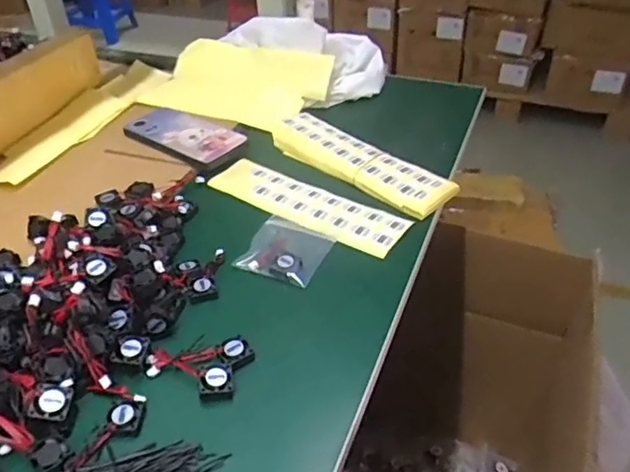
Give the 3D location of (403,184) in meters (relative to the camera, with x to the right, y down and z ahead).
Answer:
(0.095, -0.055, 0.604)

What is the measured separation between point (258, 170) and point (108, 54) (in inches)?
17.18

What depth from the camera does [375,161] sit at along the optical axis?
0.64m

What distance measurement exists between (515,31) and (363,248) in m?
1.30

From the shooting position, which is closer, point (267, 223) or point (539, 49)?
point (267, 223)

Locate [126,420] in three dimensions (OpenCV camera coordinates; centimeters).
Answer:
(-13.8, 13.5, 40.9)

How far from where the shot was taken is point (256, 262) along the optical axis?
0.54 metres

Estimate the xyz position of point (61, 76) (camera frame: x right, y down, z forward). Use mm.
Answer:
(-335, -211, 739)

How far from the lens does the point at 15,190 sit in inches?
24.61

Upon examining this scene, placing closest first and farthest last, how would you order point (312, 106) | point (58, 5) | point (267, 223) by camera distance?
1. point (267, 223)
2. point (312, 106)
3. point (58, 5)

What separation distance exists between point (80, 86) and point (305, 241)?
1.450ft

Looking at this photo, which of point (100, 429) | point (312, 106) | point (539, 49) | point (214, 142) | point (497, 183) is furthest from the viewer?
point (539, 49)

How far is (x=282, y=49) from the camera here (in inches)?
31.02

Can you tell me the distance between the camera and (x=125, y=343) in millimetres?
449

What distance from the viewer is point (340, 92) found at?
2.551ft

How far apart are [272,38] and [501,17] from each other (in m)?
1.07

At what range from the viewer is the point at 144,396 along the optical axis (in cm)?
42.9

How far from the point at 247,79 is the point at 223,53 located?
0.06 meters

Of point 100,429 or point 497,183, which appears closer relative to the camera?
point 100,429

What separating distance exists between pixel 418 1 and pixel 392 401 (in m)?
1.25

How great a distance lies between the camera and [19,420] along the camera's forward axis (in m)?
0.40

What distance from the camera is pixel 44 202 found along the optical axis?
0.61m

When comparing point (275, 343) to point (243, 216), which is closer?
point (275, 343)
